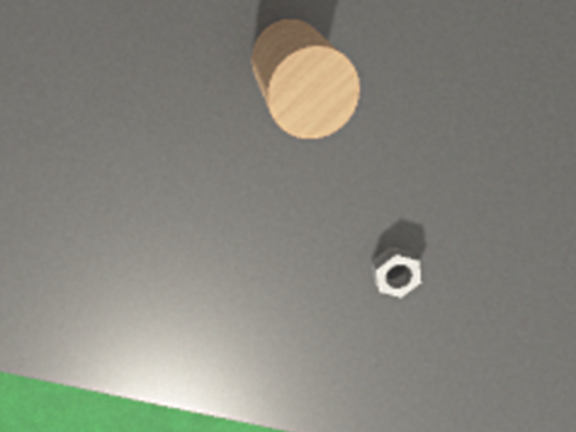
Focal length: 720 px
**Question:** What's the straight distance from the cylinder at pixel (305, 78) over to the nut at pixel (399, 282)? Use meters. Answer in JSON.
**Answer:** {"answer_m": 0.135}

**Question:** How far is the cylinder at pixel (305, 78) from me, looking through this camera? Use meters. Answer in JSON.
**Answer:** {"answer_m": 0.242}

**Question:** From where this photo was taken, how far away is the nut at pixel (399, 282)? Use meters. Answer in JSON.
**Answer:** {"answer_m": 0.344}

**Question:** Would you say the spot at (32, 316) lies more than 0.1 m from where the camera is? Answer in JSON.
**Answer:** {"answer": true}

**Question:** Length of the straight line joining the spot at (370, 311) and the spot at (472, 168)? Use meters. Answer in JSON.
**Answer:** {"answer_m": 0.080}

**Question:** Calculate the distance from the spot at (32, 316) to the spot at (390, 161). Use meters. Answer in JSON.
**Answer:** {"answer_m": 0.181}

**Question:** How far off is the spot at (297, 122) from whoever took this picture? Use meters. Answer in JSON.
**Answer:** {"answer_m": 0.247}

